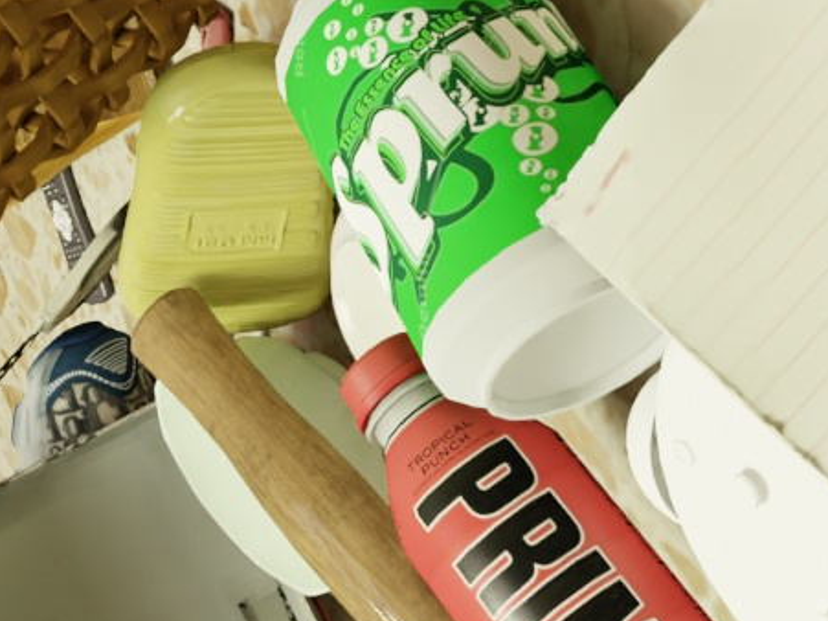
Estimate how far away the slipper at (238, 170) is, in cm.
68.6
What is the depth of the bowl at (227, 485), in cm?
72.7
